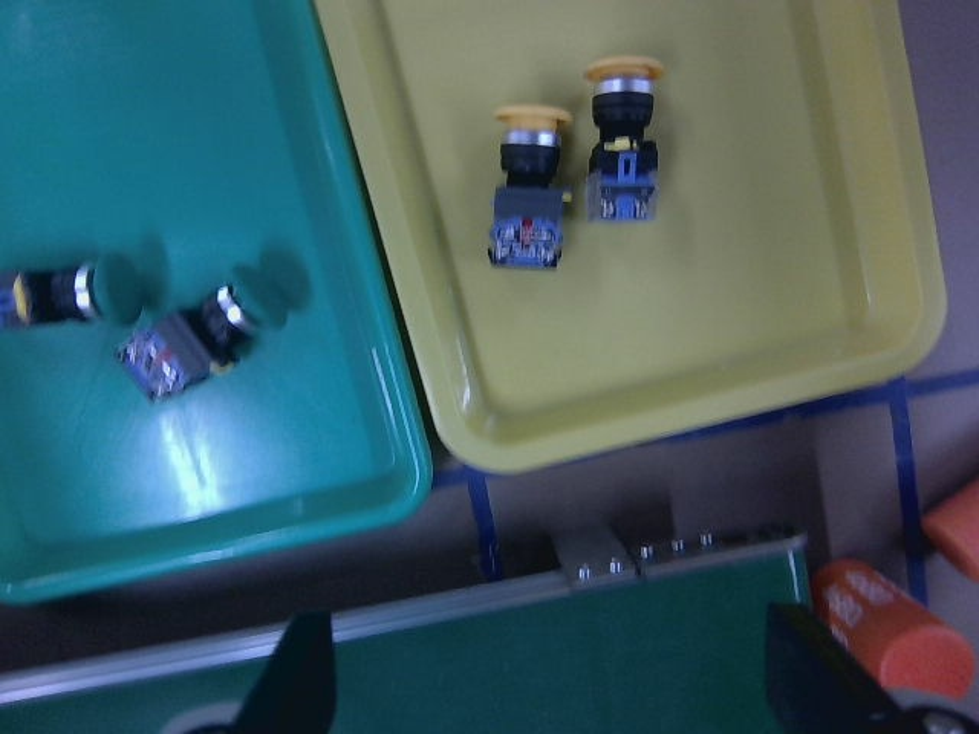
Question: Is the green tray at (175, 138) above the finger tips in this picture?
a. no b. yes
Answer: b

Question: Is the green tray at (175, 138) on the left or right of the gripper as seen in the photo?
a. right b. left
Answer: b

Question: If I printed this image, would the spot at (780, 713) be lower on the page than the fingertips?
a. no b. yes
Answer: b

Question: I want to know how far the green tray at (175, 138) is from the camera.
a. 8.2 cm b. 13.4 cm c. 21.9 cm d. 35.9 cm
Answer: d

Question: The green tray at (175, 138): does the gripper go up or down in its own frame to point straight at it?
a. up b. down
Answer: a

